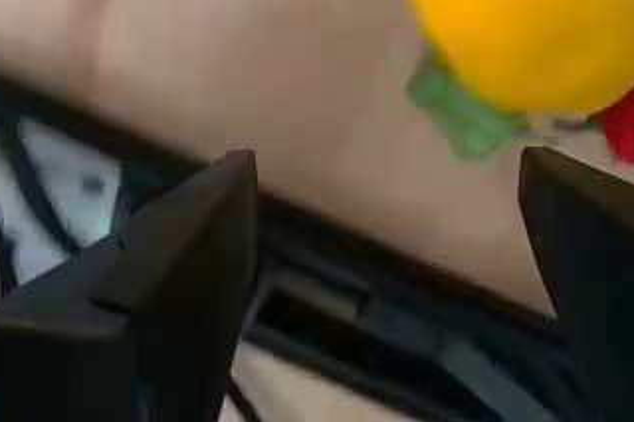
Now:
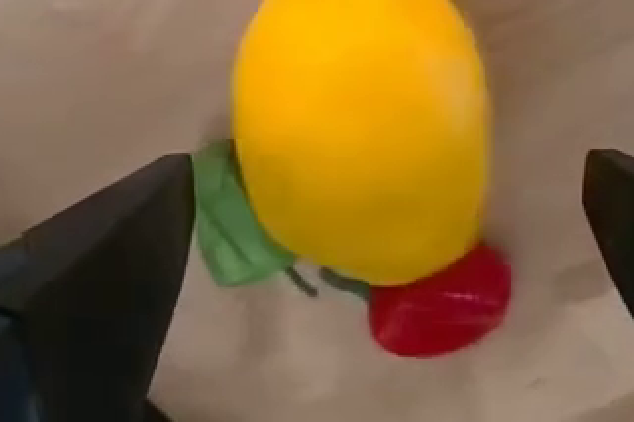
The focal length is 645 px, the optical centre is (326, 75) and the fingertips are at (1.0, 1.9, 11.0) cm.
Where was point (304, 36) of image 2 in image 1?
out of view
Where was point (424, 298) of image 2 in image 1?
out of view
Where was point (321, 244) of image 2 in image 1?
[531, 95]
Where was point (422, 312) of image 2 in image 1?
out of view
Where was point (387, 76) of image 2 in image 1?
out of view
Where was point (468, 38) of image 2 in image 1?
out of view
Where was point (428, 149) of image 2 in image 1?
out of view
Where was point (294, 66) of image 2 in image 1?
out of view
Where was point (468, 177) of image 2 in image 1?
out of view
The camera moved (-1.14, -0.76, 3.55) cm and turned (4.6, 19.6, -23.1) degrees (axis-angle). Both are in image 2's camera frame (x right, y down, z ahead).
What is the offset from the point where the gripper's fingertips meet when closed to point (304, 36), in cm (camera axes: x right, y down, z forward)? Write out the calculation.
Match in image 1: out of view, so can't triangulate
Estimated depth ≈ 11.6 cm
Right of the camera = (x - centre x) · depth / focal length = (304 - 326) · 11.6 / 645 = -0.4 cm
Down from the camera = (y - centre y) · depth / focal length = (36 - 75) · 11.6 / 645 = -0.7 cm
Offset = (right, down, depth) - fingertips = (-0.4, -0.7, 11.6) - (1.0, 1.9, 11.0) = (-1.4, -2.6, 0.6) cm
Between the fingers? no
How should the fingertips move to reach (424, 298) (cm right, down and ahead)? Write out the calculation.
Match in image 1: out of view, so can't triangulate
Estimated depth ≈ 15.1 cm
Right of the camera = (x - centre x) · depth / focal length = (424 - 326) · 15.1 / 645 = 2.3 cm
Down from the camera = (y - centre y) · depth / focal length = (298 - 75) · 15.1 / 645 = 5.2 cm
Offset = (right, down, depth) - fingertips = (2.3, 5.2, 15.1) - (1.0, 1.9, 11.0) = (1.3, 3.3, 4.1) cm
Between the fingers? no
